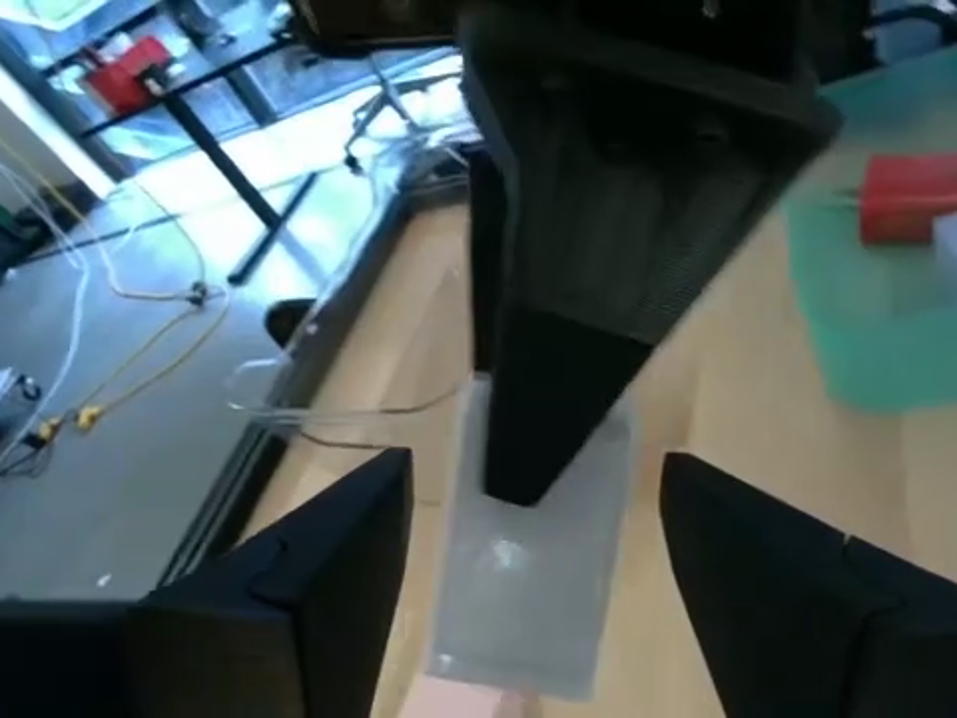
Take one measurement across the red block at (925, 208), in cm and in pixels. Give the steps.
Physical size: about 4.9 cm
Edge pixels: (923, 154), (927, 242)
Size in the image = sqrt((927 - 923)^2 + (242 - 154)^2) = 88 px
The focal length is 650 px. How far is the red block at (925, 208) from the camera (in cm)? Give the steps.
Depth = focal length * physical size / size in the image = 650 * 4.9 / 88 = 36.2 cm
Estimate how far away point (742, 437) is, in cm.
32.1
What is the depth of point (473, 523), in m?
0.126
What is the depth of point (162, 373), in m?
2.614
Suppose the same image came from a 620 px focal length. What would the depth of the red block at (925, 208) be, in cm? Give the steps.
Depth = focal length * physical size / size in the image = 620 * 4.9 / 88 = 34.5 cm
